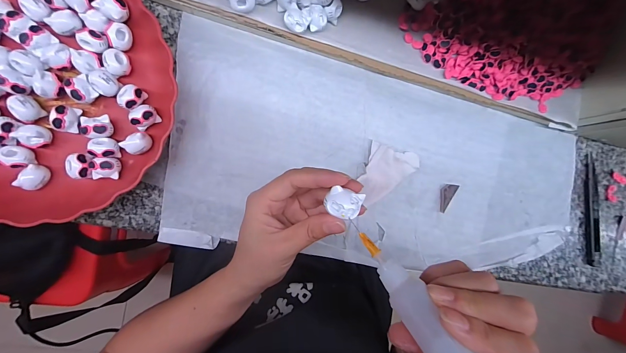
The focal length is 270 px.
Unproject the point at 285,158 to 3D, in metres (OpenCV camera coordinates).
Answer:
(-0.032, -0.021, 0.316)

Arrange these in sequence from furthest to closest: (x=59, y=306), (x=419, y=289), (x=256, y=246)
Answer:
(x=59, y=306) → (x=256, y=246) → (x=419, y=289)

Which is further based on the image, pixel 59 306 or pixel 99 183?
pixel 59 306

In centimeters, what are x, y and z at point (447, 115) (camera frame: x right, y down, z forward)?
(16.9, -7.6, 34.3)

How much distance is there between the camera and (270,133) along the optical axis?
31.4cm

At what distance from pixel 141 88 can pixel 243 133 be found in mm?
115

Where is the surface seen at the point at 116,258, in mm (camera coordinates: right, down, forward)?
(-431, 179, 599)

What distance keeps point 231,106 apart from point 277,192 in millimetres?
156

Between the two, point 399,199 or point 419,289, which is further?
point 399,199

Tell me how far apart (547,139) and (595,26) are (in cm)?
13.9

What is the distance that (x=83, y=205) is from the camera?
0.853 ft

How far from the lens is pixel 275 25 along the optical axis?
0.967ft

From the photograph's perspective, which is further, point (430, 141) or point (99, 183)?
point (430, 141)

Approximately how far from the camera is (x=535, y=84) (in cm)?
33.7

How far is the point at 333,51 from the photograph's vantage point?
1.012ft

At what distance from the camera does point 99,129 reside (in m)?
0.270

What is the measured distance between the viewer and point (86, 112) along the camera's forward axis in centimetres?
28.5

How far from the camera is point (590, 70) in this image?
0.350 metres

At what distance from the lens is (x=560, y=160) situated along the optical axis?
15.05 inches

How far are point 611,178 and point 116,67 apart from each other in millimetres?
657

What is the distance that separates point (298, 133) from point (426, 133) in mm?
159

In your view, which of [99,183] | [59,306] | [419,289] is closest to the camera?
[419,289]

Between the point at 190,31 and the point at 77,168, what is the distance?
7.08 inches
